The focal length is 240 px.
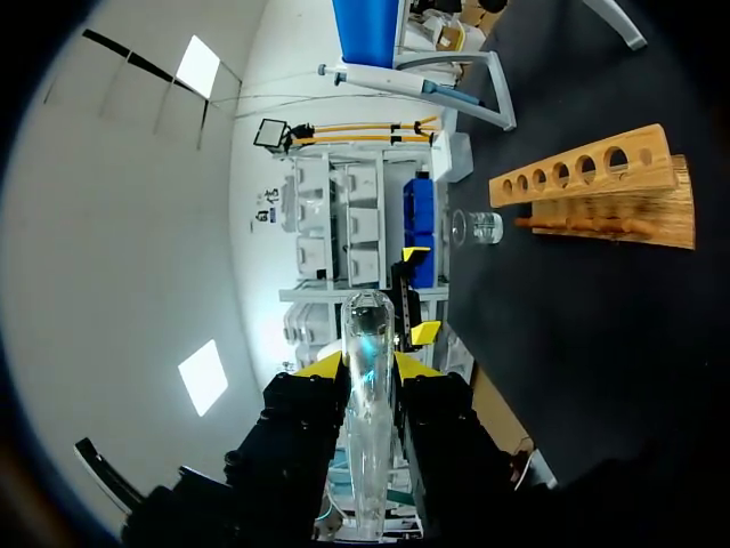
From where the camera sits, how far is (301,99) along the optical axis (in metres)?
2.127

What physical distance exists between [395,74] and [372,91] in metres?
2.477

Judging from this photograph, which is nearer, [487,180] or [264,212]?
[487,180]

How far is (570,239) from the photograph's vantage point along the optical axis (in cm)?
21.1

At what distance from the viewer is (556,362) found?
0.227m

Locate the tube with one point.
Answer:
(371,378)

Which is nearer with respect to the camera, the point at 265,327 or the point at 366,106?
the point at 366,106

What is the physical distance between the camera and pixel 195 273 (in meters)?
1.829

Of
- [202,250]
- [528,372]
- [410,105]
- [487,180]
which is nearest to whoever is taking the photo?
[528,372]

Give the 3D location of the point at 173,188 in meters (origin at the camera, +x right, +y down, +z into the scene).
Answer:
(-1.660, -0.658, 1.452)

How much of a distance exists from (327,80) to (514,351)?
2933 mm

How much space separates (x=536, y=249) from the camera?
28.7 cm

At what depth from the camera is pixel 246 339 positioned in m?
2.635

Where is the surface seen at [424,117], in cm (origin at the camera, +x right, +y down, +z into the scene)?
(57.4, -156.4, 212.3)

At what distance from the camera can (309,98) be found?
2120mm

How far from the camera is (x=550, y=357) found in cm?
24.2

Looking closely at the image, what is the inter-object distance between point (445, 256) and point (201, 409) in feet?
9.109

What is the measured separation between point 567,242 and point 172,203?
232.8 centimetres

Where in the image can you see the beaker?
[478, 226]
